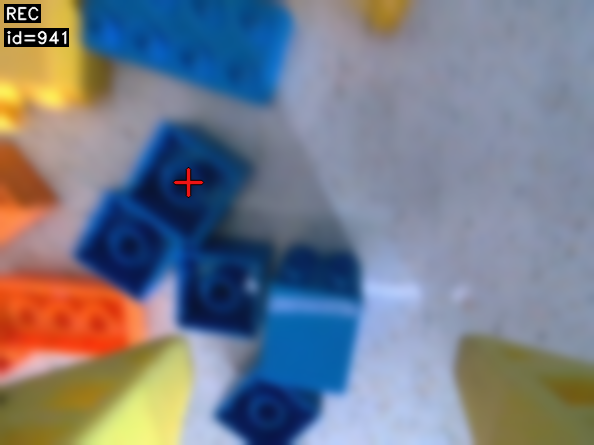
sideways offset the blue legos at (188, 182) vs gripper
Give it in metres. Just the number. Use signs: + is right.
-0.05

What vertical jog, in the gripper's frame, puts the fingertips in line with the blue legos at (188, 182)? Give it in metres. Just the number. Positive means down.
-0.02

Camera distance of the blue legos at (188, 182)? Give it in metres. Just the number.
0.14

